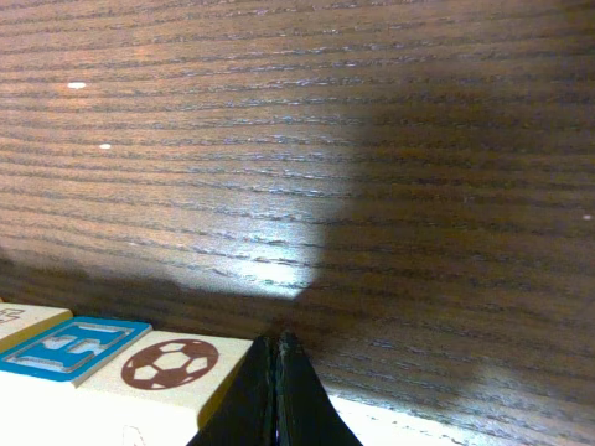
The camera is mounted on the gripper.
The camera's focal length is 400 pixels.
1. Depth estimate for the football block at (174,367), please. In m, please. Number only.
0.086
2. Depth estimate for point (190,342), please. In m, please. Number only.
0.097
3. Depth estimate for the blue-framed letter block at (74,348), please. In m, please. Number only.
0.092
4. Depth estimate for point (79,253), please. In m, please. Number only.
0.110
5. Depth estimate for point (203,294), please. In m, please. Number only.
0.101
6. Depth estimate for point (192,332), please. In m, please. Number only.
0.104
